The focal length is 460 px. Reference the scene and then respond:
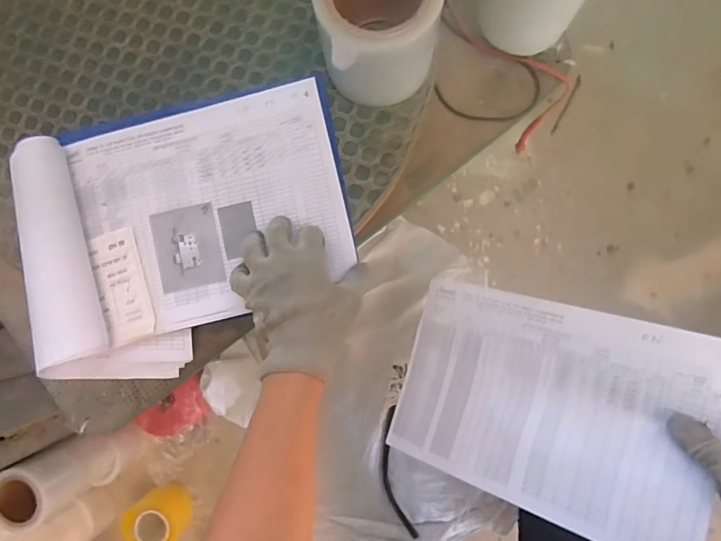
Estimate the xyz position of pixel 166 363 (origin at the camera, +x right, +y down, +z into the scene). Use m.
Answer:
(-0.201, 0.097, 0.460)

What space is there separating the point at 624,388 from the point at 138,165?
20.66 inches

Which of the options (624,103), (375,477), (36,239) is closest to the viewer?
(36,239)

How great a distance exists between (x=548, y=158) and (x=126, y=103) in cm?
92.0

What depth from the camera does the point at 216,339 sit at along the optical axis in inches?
19.42

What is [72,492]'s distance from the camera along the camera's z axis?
0.83 metres

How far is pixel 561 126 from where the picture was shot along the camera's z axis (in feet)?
3.54

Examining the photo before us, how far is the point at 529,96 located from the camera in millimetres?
488

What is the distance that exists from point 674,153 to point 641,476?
0.91 meters

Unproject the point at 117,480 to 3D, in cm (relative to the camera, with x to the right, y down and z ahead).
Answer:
(-60.8, 52.5, 110.2)

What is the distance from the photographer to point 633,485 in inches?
16.33

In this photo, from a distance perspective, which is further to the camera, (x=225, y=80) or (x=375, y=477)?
(x=375, y=477)

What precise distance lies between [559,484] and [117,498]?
1102 millimetres

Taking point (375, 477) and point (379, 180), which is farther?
point (375, 477)

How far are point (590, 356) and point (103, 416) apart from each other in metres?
0.52

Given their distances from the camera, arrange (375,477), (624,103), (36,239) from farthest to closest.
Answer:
(624,103), (375,477), (36,239)

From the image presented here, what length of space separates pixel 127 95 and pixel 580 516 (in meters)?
0.61

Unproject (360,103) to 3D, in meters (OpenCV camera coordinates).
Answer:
(-0.002, -0.168, 0.465)

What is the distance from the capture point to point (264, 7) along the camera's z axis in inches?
18.70

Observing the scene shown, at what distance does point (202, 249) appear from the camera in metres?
0.46

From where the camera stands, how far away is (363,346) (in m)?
0.72

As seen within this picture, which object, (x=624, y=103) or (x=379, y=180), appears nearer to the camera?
(x=379, y=180)

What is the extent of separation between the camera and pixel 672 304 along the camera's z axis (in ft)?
3.53
